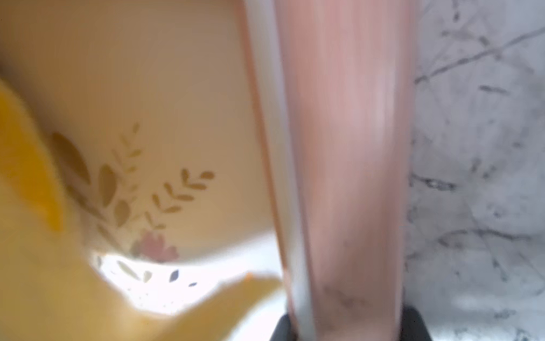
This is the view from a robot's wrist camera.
Operator: Of the point at (x=225, y=279) and the point at (x=333, y=330), which has the smaller depth?
Robot: the point at (x=333, y=330)
Operator: Depth check: which is nearer the camera, the point at (x=208, y=223) or the point at (x=124, y=294)?
Robot: the point at (x=208, y=223)
Operator: The point at (x=54, y=129) is how far from the camera?
Robot: ~89 mm
